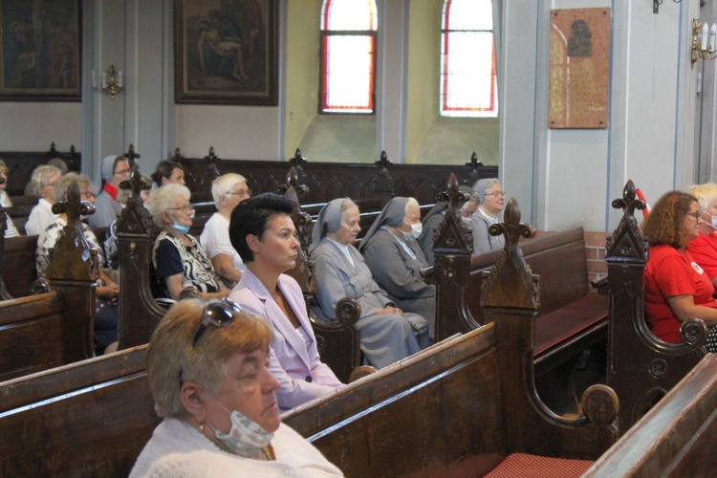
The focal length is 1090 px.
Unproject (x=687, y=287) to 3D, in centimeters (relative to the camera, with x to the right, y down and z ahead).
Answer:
(162, 24, 538)

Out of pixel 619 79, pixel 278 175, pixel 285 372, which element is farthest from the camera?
pixel 278 175

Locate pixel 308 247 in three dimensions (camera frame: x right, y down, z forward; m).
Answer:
(-0.27, 0.04, 5.87)

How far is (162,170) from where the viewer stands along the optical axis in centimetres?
925

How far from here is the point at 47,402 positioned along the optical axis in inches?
104

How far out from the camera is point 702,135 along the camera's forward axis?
10.1m

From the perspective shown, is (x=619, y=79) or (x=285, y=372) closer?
(x=285, y=372)

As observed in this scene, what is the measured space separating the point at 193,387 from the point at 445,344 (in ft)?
5.24

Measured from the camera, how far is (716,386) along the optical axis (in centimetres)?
266

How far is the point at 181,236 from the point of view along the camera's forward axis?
5.91 metres

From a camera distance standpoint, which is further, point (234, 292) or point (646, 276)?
point (646, 276)

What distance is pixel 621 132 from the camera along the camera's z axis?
7309 mm

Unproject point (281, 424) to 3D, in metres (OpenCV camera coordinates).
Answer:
(-0.16, 0.39, 2.32)

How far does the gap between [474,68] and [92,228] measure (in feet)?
23.1

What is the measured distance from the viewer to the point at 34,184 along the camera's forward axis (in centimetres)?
822

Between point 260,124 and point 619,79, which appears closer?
point 619,79

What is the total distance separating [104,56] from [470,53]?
4498 mm

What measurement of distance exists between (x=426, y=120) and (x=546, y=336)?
7.59 meters

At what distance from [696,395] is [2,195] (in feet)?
23.3

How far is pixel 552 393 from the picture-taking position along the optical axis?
21.8 feet

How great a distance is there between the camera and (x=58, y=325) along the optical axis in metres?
4.36

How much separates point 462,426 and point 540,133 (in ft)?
14.0

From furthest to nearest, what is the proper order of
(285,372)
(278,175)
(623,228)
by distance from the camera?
1. (278,175)
2. (623,228)
3. (285,372)
